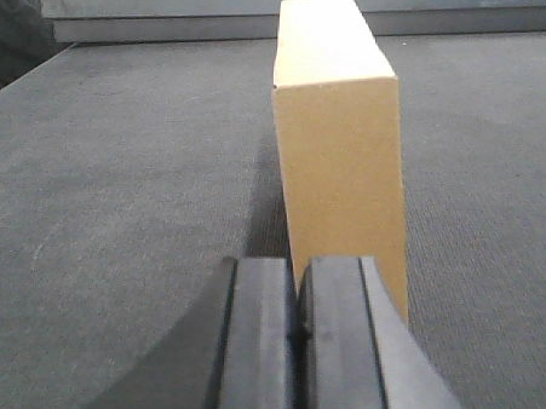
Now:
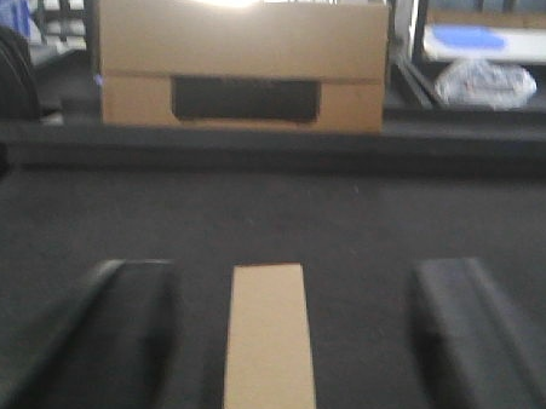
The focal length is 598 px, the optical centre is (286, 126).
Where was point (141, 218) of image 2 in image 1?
[187, 66]
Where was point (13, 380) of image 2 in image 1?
on the gripper
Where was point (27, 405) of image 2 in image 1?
on the gripper
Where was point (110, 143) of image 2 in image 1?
[153, 12]
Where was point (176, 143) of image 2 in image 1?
[217, 8]
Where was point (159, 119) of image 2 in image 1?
out of view
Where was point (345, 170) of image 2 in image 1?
[392, 27]
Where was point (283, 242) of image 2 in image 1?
hidden
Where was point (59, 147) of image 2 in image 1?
[104, 20]
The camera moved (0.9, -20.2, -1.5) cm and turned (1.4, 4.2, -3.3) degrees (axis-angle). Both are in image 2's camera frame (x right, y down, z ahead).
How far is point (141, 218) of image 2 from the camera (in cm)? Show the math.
Same point in image 1: (187, 66)
Lens distortion: small
Without the rotation = (187, 66) rotated by (-1.4, -4.2, 3.3) degrees = (145, 73)
Shift in y = 73 - 218 = -145 px
Pixels from centre = 73 - 126 = -53 px
Depth = (focal length * move down - pixels from centre * move ahead) / shift = (598 * (-20.2) - (-53) * (-1.5)) / (-145) = (-12079.6 - 79.5) / (-145) = -12159.1 / (-145) = 83.9 cm
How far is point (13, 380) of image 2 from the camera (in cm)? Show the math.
Same point in image 1: it moves with the camera, so can't triangulate
Depth by eye: about 7.0 cm
